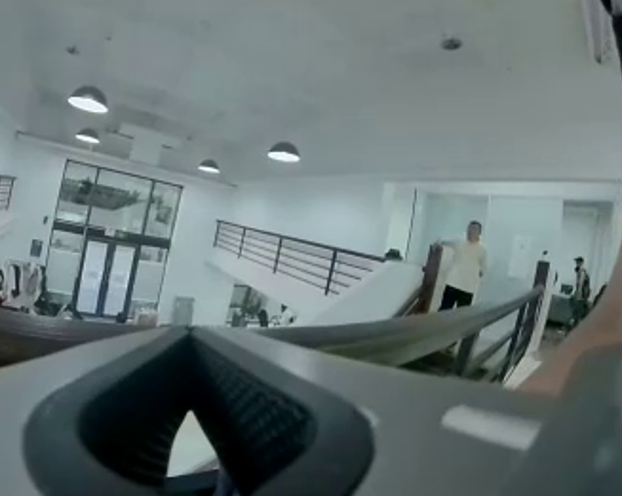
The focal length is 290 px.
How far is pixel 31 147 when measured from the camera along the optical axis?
12.541 ft

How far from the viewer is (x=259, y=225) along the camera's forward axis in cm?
667.1

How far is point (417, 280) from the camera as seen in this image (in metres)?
3.83

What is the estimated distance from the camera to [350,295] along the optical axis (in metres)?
2.90

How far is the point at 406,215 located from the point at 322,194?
5.054ft

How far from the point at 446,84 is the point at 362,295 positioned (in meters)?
2.76

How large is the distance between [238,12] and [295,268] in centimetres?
413.4

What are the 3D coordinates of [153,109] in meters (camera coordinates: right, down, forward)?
(-2.990, -2.772, 4.656)

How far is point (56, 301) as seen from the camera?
5.08m

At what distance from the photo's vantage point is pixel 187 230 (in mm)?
7225

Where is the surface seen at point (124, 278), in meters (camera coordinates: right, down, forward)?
(-4.646, 0.975, 6.396)

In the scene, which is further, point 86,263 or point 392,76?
point 86,263

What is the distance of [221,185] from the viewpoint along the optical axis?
7595mm

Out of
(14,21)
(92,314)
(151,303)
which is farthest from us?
(151,303)

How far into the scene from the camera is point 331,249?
4.95 m

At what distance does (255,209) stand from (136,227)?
3.13 m

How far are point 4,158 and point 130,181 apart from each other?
307.6 cm

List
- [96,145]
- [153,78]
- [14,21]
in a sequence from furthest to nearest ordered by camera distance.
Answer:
[96,145] → [153,78] → [14,21]

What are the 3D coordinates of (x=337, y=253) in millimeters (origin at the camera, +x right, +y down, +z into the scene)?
(434, 95, 4974)

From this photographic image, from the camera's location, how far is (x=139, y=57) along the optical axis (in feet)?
9.83

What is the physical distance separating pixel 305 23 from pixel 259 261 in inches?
182.52

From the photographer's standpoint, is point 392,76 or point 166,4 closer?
point 166,4

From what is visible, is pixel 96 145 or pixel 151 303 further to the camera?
pixel 151 303
